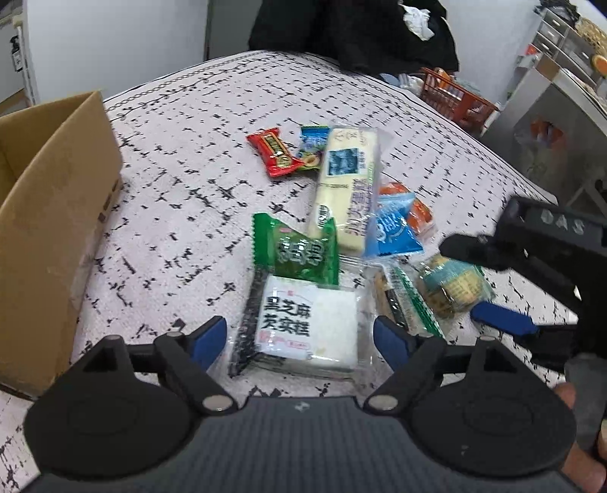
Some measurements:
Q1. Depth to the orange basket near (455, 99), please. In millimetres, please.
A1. About 406 mm from the camera.

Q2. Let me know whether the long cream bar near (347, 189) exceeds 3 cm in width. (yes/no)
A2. yes

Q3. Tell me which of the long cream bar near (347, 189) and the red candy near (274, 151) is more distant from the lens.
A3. The red candy, I'd say.

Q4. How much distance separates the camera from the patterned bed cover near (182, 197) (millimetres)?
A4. About 215 mm from the camera.

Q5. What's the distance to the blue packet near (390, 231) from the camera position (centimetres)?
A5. The camera is 19.8 cm from the blue packet near (390, 231).

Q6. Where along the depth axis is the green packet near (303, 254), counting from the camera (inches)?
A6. The depth is 6.4 in.

